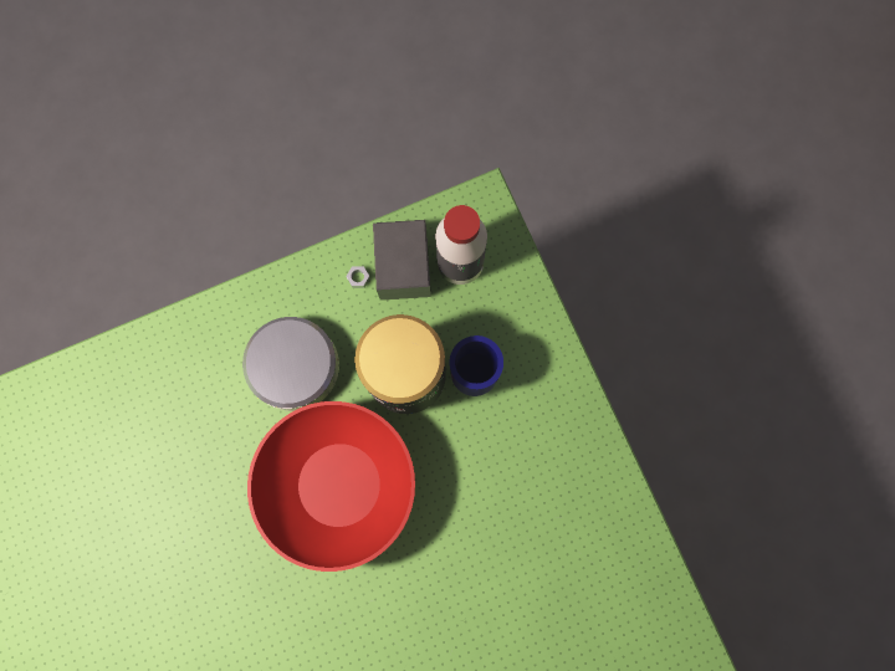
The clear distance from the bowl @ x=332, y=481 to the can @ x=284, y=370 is 14 mm.
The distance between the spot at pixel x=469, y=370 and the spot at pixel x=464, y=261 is 114 mm.
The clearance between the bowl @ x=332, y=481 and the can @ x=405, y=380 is 10 mm.
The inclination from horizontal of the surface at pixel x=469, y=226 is 1 deg.
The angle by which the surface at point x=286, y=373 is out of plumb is 90 deg.
